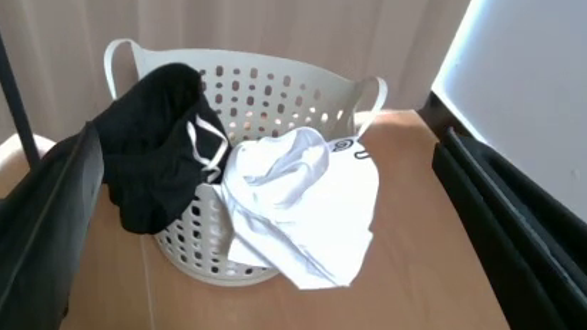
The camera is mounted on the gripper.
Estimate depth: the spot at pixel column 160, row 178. 592mm
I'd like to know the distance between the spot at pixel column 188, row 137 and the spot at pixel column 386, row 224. 607mm
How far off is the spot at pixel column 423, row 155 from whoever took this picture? 1302mm
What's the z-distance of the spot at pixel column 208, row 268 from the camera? 835mm
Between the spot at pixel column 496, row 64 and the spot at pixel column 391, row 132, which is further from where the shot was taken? The spot at pixel column 391, row 132
